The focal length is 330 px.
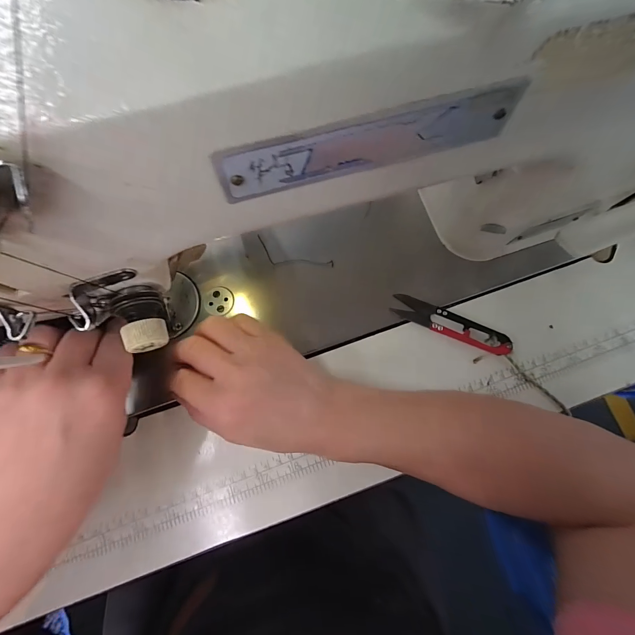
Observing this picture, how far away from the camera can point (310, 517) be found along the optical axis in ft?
1.263

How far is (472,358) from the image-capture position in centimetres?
28.5

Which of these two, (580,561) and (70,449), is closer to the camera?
(70,449)

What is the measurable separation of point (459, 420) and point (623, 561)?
0.119m

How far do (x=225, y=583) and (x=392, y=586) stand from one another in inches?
7.22

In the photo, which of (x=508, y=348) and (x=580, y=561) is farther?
(x=508, y=348)

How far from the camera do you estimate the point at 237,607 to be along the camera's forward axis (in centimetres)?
34.6

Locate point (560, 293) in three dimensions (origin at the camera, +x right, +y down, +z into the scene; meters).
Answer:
(0.228, -0.023, 0.306)

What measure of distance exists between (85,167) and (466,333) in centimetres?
28.1

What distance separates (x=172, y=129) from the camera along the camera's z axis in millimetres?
90

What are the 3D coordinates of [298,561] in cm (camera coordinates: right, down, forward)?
(-2.2, 27.3, 36.5)

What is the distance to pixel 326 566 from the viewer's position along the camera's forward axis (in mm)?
361

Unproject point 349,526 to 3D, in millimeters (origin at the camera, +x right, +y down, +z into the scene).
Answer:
(38, 244, 381)

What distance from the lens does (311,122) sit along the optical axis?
0.099 meters

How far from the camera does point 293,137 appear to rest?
0.331 feet

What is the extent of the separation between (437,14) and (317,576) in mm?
453

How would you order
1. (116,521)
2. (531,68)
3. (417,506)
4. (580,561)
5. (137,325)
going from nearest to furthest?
(531,68), (137,325), (580,561), (116,521), (417,506)

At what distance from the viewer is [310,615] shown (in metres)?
0.337

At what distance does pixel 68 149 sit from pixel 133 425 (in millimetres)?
246

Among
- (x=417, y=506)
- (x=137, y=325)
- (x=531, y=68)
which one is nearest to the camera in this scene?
(x=531, y=68)

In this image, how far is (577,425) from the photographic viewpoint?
0.800ft

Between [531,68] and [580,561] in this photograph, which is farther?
[580,561]

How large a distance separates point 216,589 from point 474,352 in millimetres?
372
